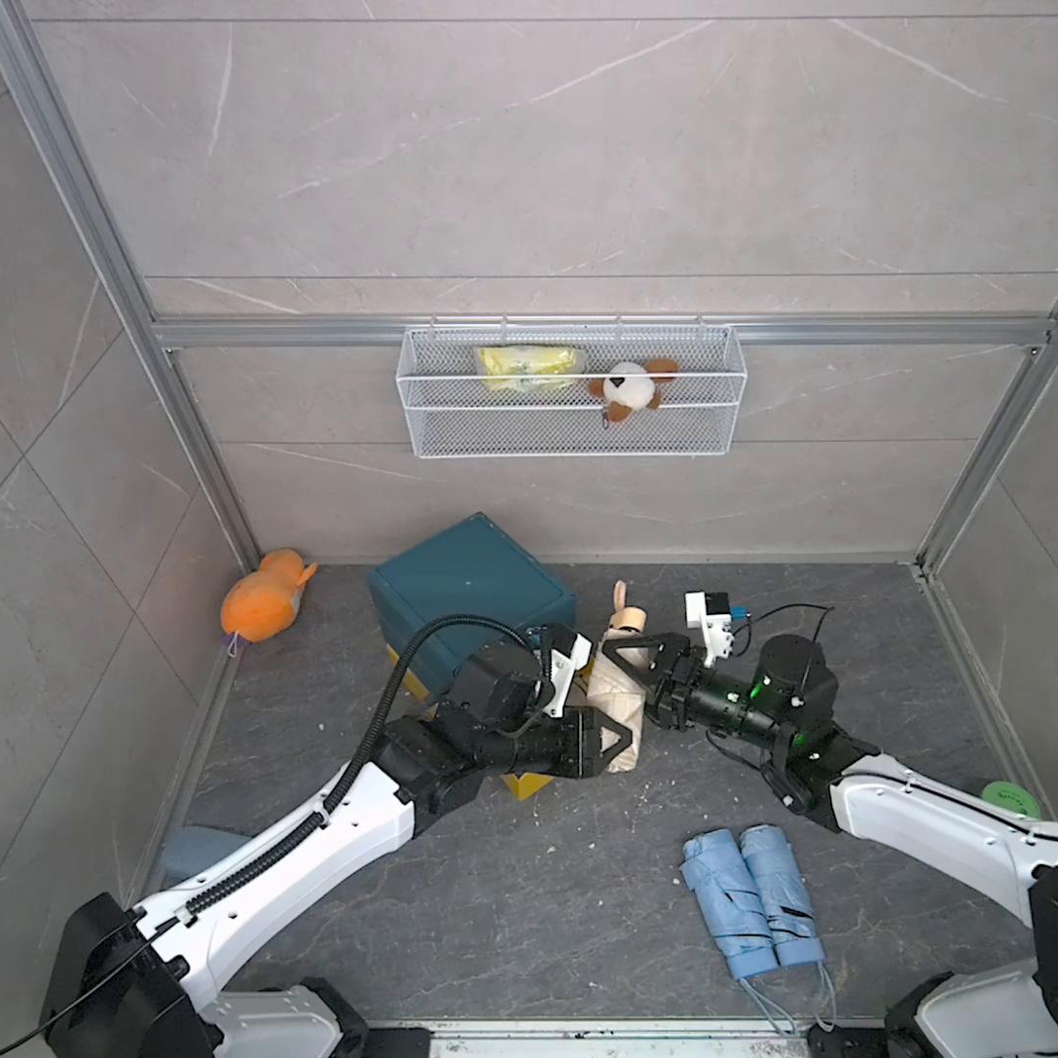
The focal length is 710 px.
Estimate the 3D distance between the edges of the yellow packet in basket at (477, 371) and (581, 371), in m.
0.127
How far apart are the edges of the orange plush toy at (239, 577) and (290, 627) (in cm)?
11.1
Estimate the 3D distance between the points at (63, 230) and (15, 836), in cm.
67.7
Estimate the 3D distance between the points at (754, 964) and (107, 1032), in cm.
63.5
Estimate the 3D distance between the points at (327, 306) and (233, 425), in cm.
26.4
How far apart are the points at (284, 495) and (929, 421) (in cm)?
101.2
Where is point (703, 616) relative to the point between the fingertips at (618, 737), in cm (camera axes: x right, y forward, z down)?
9.0, 0.2, -12.8
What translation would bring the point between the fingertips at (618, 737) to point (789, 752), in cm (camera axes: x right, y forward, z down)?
15.0, -9.6, -0.1
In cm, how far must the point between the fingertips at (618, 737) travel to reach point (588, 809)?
23.2
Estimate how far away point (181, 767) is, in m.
1.044
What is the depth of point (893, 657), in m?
1.107
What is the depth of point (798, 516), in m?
1.200
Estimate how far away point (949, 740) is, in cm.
100.8
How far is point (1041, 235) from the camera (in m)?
0.861
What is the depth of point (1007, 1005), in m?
0.540
